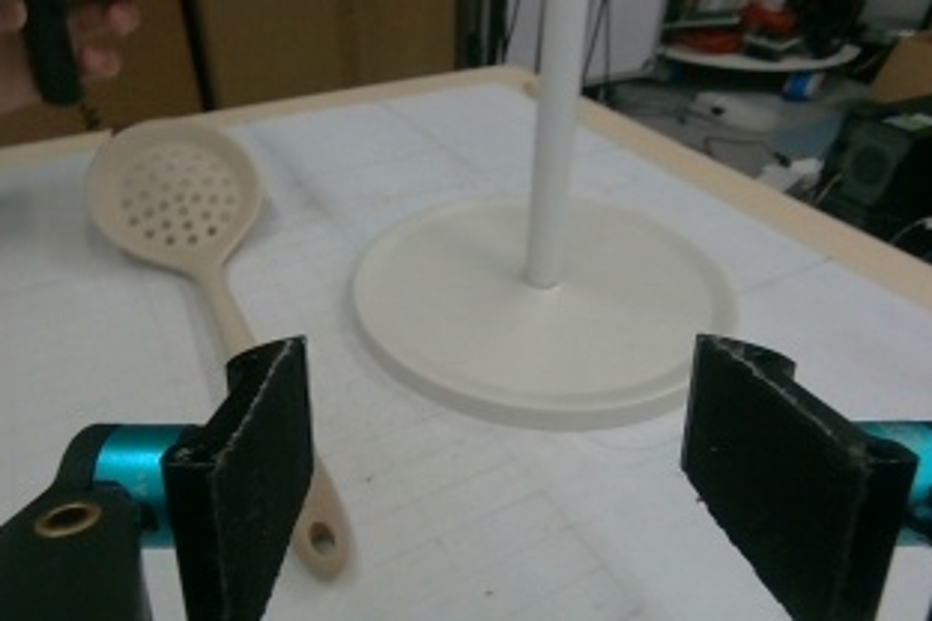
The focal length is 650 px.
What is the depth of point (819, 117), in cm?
269.3
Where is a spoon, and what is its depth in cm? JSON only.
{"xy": [171, 177], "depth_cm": 40.9}
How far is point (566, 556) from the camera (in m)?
0.24
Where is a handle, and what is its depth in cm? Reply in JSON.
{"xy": [321, 532], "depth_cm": 23.5}
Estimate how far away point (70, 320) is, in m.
0.35
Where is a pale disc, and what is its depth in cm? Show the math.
Position in the image: (566, 356)
Opposite edges: (356, 314), (733, 314)
Apparent size = 733 - 356 = 377 px
Real size ~ 19.5 cm
Depth = focal length * real size / apparent size = 650 * 19.5 / 377 = 33.6 cm
